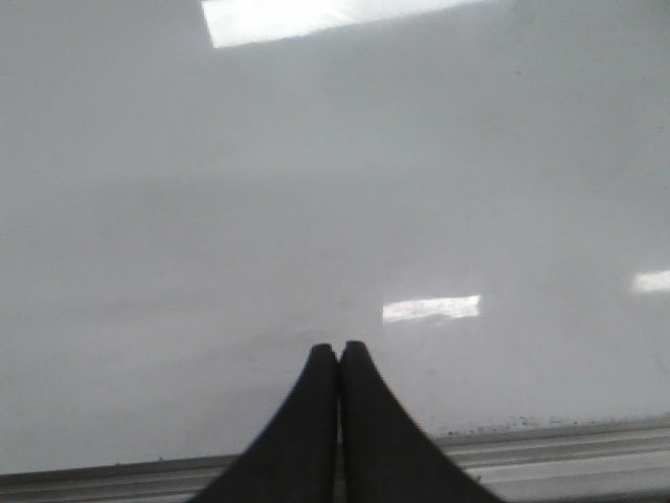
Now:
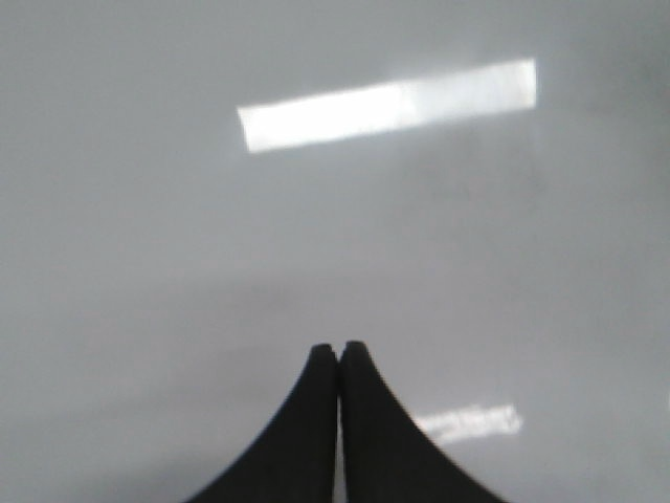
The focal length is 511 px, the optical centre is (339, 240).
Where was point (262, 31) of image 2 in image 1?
out of view
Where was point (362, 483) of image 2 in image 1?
on the gripper
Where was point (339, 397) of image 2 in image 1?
on the gripper
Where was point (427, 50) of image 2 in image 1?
out of view
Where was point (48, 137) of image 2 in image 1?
out of view
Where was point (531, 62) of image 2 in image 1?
out of view
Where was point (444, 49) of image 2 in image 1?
out of view
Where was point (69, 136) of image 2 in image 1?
out of view
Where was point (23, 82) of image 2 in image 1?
out of view
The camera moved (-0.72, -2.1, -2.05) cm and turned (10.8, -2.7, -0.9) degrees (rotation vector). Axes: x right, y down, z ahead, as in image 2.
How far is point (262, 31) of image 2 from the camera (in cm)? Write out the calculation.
Same point in image 1: out of view, so can't triangulate
Depth ≈ 19.9 cm
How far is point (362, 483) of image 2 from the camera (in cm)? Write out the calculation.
Same point in image 1: it moves with the camera, so can't triangulate
Depth ≈ 6.4 cm
